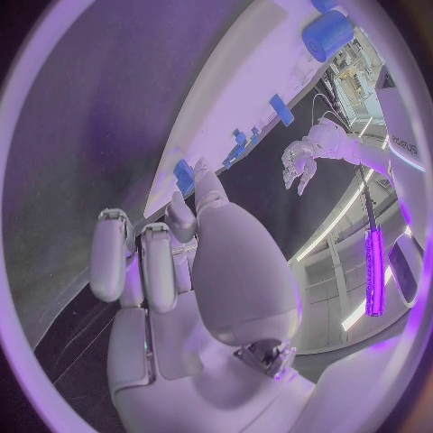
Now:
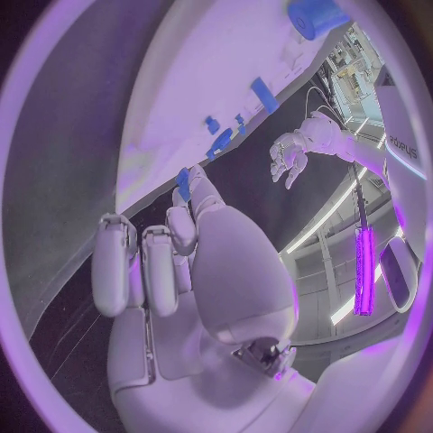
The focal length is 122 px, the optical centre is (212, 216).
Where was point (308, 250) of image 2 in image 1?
[318, 257]
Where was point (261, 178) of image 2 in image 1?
[270, 185]
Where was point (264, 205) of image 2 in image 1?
[274, 212]
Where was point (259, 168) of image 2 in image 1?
[268, 175]
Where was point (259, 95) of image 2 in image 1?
[276, 109]
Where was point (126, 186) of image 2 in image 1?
[158, 189]
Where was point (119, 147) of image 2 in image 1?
[161, 151]
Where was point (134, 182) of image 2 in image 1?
[165, 186]
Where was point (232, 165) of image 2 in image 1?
[242, 173]
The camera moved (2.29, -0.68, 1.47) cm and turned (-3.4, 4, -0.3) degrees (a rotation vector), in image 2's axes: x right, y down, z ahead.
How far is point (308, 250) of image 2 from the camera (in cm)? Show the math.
Match in image 1: (318, 257)
Lens distortion: too large to triangulate
Depth: about 252.0 cm
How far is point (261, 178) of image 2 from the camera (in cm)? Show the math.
Match in image 1: (270, 185)
Lens distortion: too large to triangulate
Depth: about 112.4 cm
